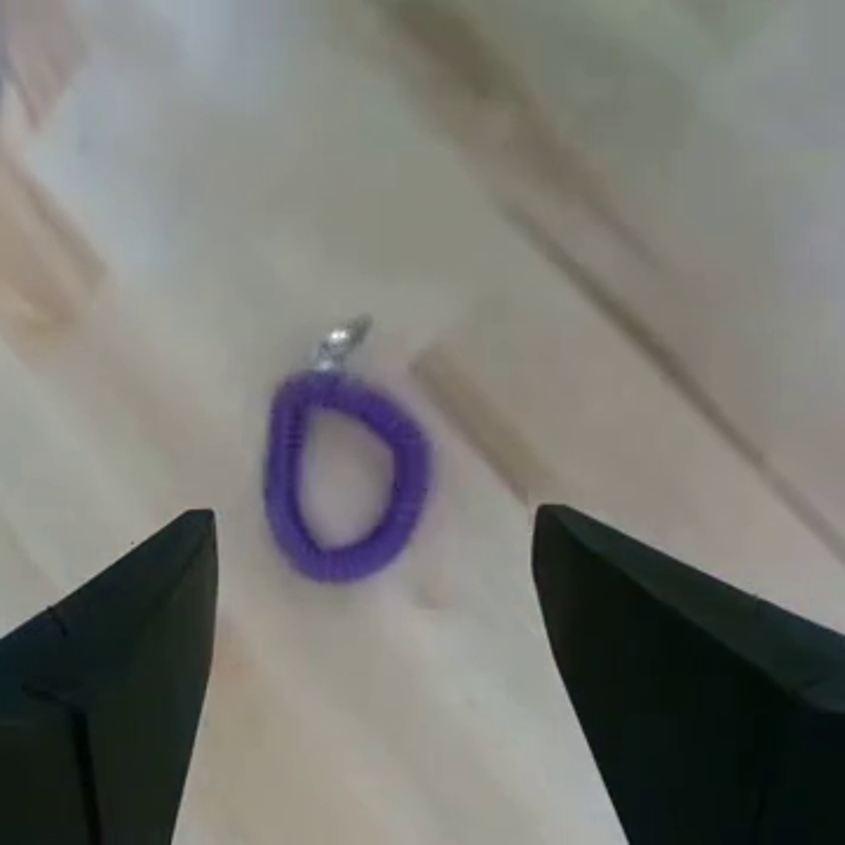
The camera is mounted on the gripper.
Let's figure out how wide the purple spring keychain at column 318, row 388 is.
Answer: Around 4.5 cm.
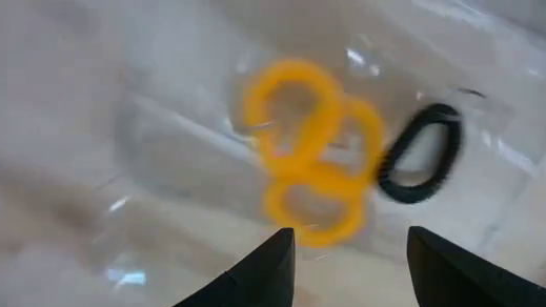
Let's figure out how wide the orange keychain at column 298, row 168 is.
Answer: Around 6.9 cm.
